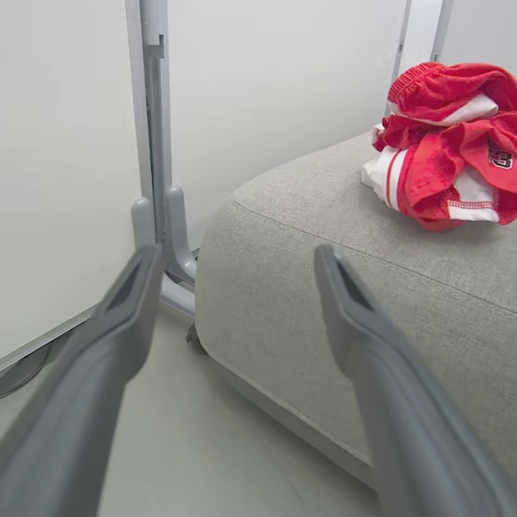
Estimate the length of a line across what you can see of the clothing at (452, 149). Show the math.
True size ≈ 16.5 cm
Edges: (432, 231), (475, 63)
Apparent size = √((475 - 432)² + (231 - 63)²) = 173 px
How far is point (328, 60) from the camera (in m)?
1.057
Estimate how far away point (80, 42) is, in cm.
52.6
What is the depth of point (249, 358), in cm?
48.6
